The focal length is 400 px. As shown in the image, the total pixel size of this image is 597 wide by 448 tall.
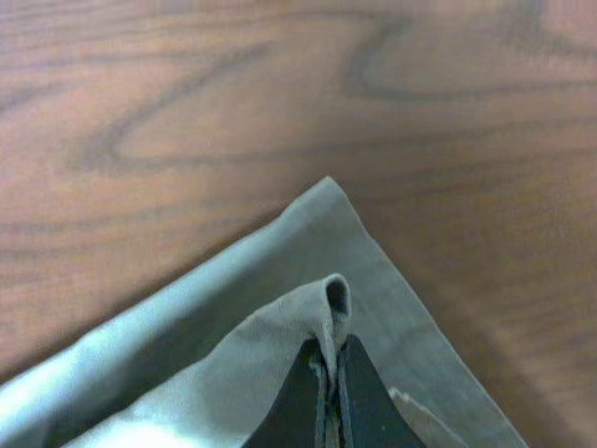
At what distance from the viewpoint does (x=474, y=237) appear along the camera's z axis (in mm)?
188

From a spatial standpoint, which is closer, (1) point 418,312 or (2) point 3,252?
(1) point 418,312

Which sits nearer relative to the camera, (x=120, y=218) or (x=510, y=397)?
(x=510, y=397)

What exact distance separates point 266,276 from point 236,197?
0.137 ft

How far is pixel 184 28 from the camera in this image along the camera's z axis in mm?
218

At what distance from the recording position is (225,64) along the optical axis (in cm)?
21.3

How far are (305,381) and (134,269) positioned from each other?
0.15 m

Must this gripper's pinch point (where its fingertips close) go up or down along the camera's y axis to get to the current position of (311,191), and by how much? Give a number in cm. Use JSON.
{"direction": "up", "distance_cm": 5.1}

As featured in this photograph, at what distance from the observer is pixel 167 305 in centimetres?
19.2

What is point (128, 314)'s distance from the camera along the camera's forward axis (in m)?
0.19

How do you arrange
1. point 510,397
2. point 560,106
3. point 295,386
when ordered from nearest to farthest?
1. point 295,386
2. point 510,397
3. point 560,106

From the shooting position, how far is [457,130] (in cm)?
19.8

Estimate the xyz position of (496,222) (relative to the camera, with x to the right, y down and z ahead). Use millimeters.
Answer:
(96, -1, 189)

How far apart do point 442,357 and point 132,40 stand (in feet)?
0.73

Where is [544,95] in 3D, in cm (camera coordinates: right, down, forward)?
(12.6, -6.6, 19.7)

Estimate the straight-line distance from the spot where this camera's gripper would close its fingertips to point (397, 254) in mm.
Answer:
106

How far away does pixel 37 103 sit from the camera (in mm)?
217

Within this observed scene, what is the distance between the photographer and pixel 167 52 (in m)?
0.22

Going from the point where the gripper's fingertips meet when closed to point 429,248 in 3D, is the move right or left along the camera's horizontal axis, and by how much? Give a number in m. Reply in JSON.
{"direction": "right", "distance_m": 0.056}

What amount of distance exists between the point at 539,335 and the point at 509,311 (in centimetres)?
1.7

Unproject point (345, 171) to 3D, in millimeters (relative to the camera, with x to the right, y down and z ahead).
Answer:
(23, -26, 199)

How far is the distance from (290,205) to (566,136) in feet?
0.47

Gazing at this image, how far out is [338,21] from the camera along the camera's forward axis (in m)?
0.21

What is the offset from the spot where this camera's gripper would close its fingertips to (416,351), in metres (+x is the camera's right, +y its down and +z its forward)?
(0.047, 0.024, 0.087)

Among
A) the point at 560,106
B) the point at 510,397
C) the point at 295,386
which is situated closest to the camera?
the point at 295,386

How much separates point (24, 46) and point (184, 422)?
20.7cm

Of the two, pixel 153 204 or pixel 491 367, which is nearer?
pixel 491 367
